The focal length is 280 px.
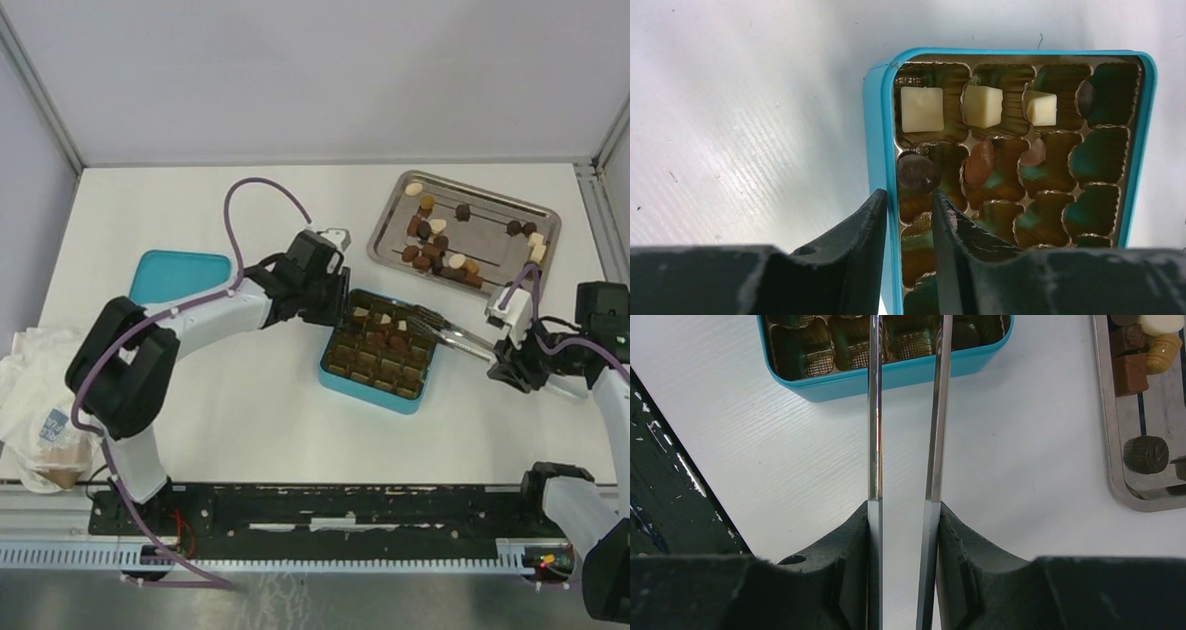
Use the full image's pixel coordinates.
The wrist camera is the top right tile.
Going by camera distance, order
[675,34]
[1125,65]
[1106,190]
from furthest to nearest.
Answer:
[1106,190]
[1125,65]
[675,34]

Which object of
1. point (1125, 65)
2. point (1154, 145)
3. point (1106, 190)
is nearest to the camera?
point (1125, 65)

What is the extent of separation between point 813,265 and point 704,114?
15.7cm

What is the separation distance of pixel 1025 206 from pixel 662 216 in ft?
0.742

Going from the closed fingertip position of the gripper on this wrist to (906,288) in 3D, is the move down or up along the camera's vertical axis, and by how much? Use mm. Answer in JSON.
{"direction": "down", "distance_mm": 55}

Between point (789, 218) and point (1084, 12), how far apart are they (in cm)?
26.9

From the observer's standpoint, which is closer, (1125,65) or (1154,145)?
(1125,65)

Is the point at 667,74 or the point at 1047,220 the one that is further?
the point at 1047,220

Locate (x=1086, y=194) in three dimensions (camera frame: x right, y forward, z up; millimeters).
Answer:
(125, 202, -26)

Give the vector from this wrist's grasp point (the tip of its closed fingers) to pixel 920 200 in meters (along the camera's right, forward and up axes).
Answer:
(0.007, 0.024, -0.007)

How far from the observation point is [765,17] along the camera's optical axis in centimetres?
15.4

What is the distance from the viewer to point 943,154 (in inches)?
6.98

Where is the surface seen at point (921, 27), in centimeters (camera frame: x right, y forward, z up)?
(0.6, 18.3, 8.5)

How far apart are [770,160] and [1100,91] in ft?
0.708

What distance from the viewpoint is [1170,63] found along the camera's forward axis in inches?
10.53

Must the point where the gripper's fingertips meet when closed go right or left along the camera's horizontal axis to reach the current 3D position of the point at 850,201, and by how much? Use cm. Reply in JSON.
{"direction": "left", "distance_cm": 4.1}

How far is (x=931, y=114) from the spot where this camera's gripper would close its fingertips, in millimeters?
50

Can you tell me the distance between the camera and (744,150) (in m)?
0.166

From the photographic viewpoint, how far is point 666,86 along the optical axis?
14.7 centimetres

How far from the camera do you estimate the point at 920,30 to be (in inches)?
7.22

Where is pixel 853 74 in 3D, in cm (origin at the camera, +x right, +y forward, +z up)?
(-3.7, 17.6, 5.2)

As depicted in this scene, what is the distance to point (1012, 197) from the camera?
0.649ft

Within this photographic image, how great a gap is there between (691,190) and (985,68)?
0.185 m

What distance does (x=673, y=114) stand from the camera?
0.493 feet

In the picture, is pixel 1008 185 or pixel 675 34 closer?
pixel 675 34

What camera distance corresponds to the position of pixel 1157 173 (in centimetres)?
30.0

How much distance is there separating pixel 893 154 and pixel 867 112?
46 millimetres
